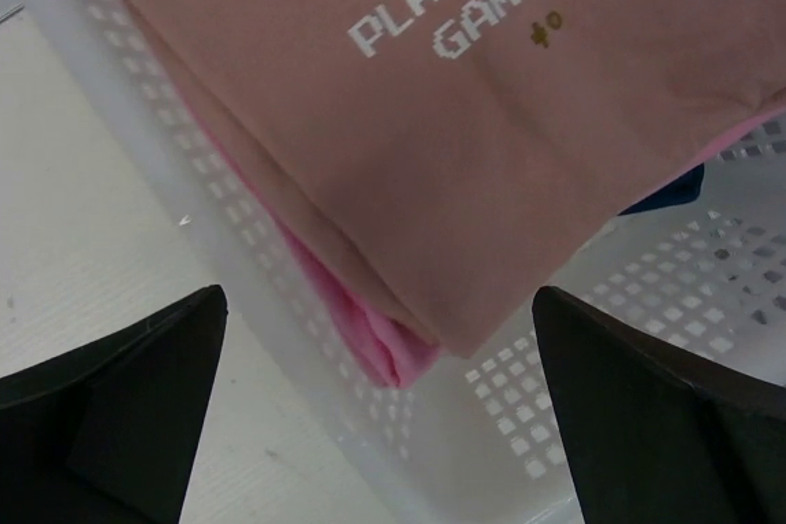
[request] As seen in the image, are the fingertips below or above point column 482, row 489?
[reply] above
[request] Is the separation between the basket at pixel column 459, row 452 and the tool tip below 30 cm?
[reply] yes
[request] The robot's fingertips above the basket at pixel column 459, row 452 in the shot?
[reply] yes
